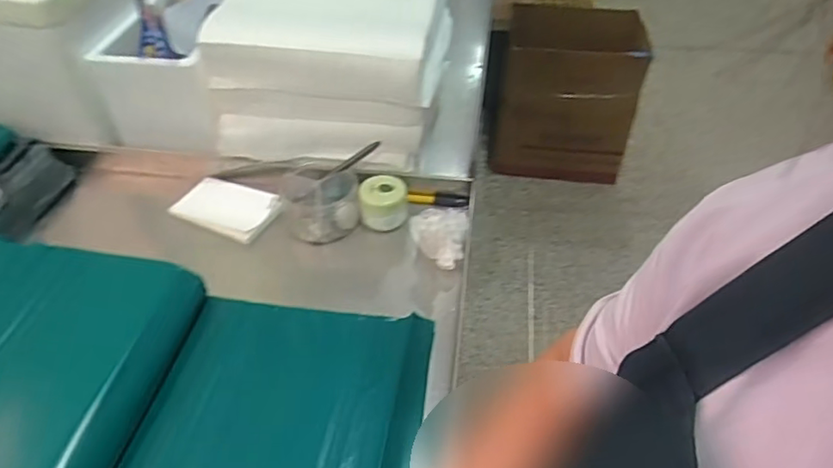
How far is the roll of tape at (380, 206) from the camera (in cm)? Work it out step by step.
Edges: (383, 174), (383, 232)
Actual size ~ 7.4 cm
Apparent size = 232 - 174 = 58 px
Focal length ~ 610 px
Depth = focal length * actual size / apparent size = 610 * 7.4 / 58 = 77.8 cm
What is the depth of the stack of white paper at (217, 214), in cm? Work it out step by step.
Edges: (168, 211), (280, 202)
Actual size ~ 14.8 cm
Apparent size = sqrt((280 - 168)**2 + (211 - 202)**2) = 112 px
Depth = focal length * actual size / apparent size = 610 * 14.8 / 112 = 80.6 cm
